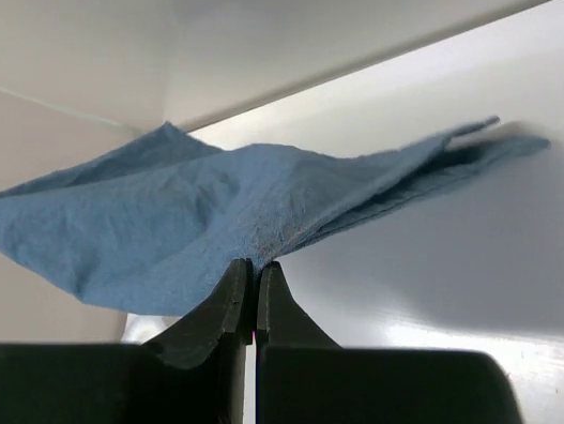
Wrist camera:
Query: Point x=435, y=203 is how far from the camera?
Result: 43.7 cm.
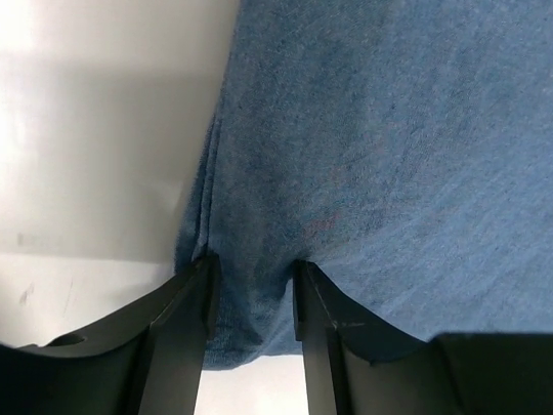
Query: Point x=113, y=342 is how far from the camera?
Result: 7.2 cm.
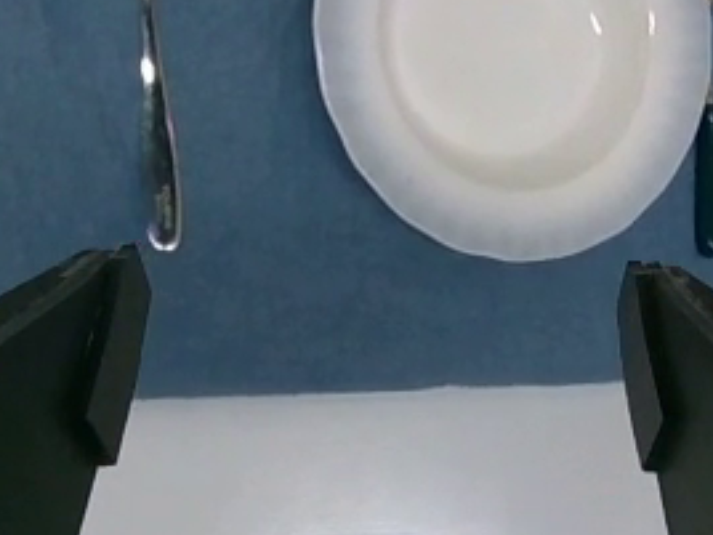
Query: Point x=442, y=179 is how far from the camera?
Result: 46.7 cm.
